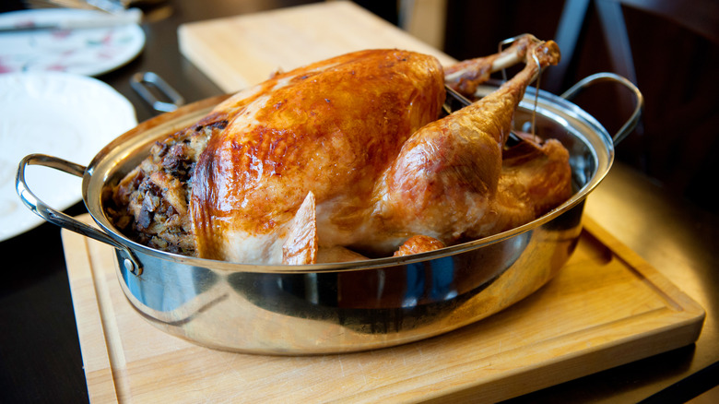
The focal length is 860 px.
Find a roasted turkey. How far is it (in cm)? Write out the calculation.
Location: (348, 164)
Opposite edges: (112, 201), (559, 142)
Apparent size = sqrt((559 - 112)^2 + (201 - 142)^2) = 451 px
True size ≈ 34.2 cm
Distance from the camera = focal length * true size / apparent size = 860 * 34.2 / 451 = 65.2 cm
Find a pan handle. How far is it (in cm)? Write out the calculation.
Location: (61, 216)
Opposite edges: (20, 162), (138, 274)
Apparent size = sqrt((138 - 20)^2 + (274 - 162)^2) = 163 px
True size ≈ 11.3 cm
Distance from the camera = focal length * true size / apparent size = 860 * 11.3 / 163 = 59.6 cm
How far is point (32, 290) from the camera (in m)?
0.74
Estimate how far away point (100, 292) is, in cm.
71.0
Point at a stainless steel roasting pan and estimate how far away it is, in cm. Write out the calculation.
Location: (343, 285)
Opposite edges: (34, 211), (578, 234)
Apparent size = sqrt((578 - 34)^2 + (234 - 211)^2) = 544 px
True size ≈ 39.3 cm
Distance from the camera = focal length * true size / apparent size = 860 * 39.3 / 544 = 62.1 cm
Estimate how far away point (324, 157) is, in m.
0.64
